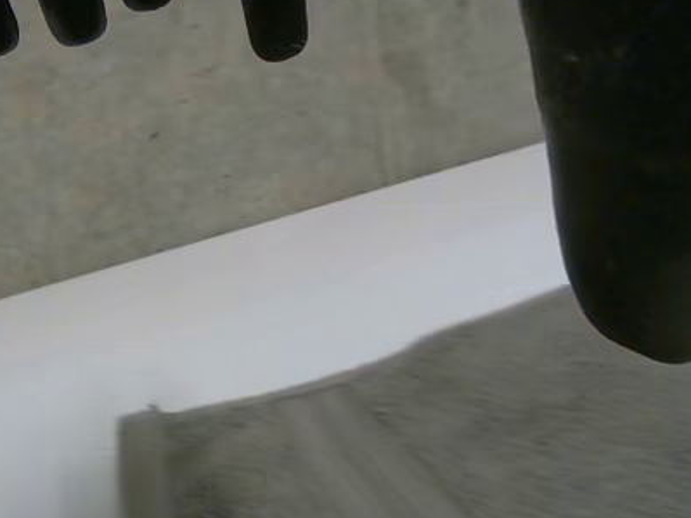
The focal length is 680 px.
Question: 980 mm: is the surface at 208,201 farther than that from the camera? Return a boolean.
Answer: False

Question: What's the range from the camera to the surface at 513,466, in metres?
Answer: 0.240

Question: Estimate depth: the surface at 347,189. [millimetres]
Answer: 638

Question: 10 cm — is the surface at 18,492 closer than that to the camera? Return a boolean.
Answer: False

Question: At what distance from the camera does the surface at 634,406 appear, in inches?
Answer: 10.2

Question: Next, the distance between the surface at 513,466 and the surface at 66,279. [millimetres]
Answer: 434

